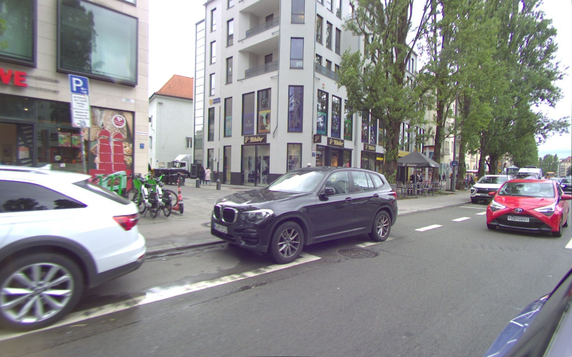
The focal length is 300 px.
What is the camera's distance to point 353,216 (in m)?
6.02

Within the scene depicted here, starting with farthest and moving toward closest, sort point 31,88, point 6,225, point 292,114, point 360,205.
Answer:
point 292,114 → point 31,88 → point 360,205 → point 6,225

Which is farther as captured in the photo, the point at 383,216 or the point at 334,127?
the point at 334,127

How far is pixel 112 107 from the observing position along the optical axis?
550 inches

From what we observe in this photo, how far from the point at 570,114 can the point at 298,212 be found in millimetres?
44162

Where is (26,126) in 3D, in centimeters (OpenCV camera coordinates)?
(-1055, -191, 1220)

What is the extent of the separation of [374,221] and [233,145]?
70.4 ft

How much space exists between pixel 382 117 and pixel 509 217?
11.5m

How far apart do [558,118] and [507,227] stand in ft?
125

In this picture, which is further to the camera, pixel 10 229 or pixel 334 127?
pixel 334 127

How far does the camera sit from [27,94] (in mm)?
11969

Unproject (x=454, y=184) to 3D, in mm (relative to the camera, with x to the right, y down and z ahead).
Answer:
(15572, 819, 26742)

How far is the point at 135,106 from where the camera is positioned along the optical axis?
14628mm

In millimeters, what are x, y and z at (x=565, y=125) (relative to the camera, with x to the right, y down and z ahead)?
(32813, -5533, 34270)

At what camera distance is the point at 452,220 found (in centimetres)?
1003

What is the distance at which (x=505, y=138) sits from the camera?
1447 inches

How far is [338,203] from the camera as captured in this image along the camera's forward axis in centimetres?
577

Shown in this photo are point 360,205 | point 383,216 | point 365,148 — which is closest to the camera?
point 360,205

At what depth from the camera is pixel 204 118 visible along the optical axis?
108 feet

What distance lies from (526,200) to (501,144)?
31.8 m

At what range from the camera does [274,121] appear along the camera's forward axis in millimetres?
23352

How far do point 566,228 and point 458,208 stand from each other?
486 centimetres
